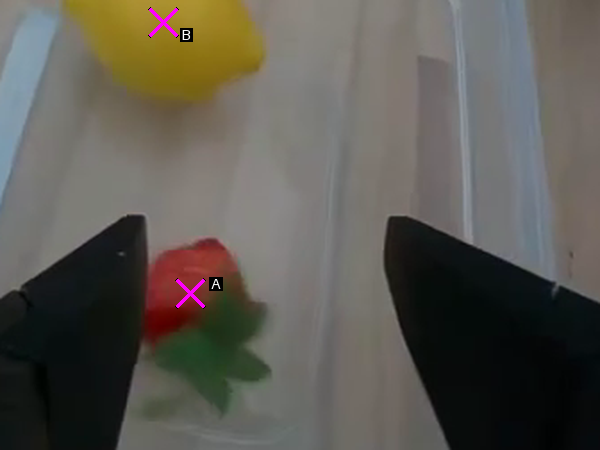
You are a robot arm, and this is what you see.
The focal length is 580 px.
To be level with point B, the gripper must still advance 74 millimetres.
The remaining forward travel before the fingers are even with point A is 39 millimetres.
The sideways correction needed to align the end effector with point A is 17 millimetres to the left.
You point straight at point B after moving 26 millimetres to the left and 32 millimetres up.
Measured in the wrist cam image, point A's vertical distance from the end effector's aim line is 36 millimetres down.
